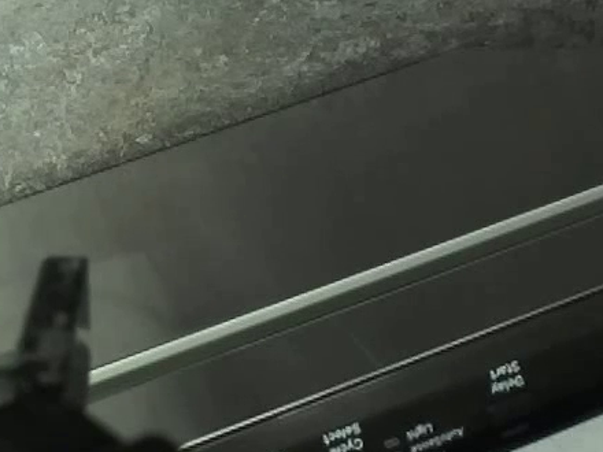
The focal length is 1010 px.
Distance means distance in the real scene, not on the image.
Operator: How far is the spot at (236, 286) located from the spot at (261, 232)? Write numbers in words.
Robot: Ten centimetres.
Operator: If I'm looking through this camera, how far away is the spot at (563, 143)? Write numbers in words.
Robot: Sixty-five centimetres.
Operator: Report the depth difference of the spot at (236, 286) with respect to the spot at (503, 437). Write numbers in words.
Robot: Fourteen centimetres.
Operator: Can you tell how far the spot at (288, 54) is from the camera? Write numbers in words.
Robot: One hundred twenty-one centimetres.
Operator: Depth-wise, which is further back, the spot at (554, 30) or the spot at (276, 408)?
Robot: The spot at (554, 30).
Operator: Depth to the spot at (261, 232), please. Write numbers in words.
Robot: Sixty-four centimetres.
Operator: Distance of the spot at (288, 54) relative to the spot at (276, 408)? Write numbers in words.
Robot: Eighty-seven centimetres.
